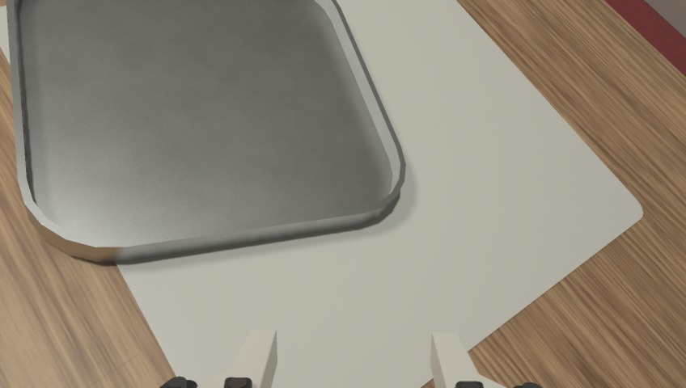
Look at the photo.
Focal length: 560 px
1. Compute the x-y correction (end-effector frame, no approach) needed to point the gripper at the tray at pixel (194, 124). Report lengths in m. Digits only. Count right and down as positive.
(-0.077, -0.052)
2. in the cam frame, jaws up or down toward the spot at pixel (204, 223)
up
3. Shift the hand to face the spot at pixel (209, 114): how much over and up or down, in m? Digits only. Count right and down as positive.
(-0.071, -0.056)
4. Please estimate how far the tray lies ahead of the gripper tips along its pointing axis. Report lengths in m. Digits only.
0.112
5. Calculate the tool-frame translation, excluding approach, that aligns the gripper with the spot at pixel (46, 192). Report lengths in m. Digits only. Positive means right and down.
(-0.125, -0.031)
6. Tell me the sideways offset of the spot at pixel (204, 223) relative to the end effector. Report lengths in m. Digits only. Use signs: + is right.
-0.065
